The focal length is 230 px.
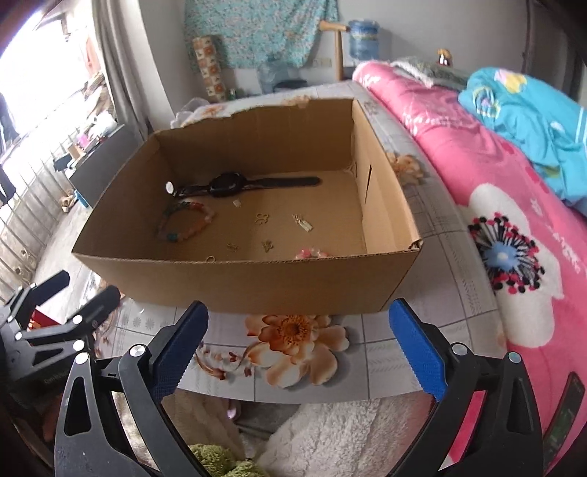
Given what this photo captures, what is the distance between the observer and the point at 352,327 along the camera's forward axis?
0.181m

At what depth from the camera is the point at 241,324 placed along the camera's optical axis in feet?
0.634

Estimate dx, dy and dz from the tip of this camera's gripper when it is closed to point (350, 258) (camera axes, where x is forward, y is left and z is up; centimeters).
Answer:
(-2.3, -2.3, 2.8)

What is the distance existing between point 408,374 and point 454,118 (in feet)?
1.556

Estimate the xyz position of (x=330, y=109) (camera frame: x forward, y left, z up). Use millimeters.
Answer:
(254, -39, 169)

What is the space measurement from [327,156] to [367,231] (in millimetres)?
143

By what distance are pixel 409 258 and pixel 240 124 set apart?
0.937 ft

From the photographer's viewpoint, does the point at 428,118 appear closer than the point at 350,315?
No

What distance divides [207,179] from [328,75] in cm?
177.4

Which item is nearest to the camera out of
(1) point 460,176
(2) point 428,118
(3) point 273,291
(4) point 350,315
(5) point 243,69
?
(3) point 273,291

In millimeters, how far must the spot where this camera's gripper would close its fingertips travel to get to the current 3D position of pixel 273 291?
23

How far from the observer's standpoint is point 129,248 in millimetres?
251

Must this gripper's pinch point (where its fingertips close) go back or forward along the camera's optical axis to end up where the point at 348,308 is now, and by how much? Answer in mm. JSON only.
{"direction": "forward", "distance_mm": 44}

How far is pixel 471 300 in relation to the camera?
154 mm

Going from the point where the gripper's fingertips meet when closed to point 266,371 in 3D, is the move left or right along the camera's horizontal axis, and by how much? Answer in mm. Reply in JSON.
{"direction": "left", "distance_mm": 29}

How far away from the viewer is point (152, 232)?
304 mm

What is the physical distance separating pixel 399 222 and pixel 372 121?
0.333m

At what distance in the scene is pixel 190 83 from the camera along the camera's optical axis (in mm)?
1466

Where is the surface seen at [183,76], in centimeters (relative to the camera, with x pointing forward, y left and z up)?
(135.2, 100.8, 141.6)

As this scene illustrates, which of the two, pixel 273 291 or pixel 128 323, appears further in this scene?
pixel 128 323

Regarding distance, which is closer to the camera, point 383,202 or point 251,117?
point 383,202

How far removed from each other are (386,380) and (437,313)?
7.1cm

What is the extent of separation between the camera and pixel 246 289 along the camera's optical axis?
14.1 centimetres

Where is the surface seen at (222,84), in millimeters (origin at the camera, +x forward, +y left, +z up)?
(1577, 696, 1400)

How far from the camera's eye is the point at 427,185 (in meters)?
0.244

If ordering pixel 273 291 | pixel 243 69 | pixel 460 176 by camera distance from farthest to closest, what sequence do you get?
pixel 243 69 → pixel 460 176 → pixel 273 291

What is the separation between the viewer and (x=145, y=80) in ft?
3.624
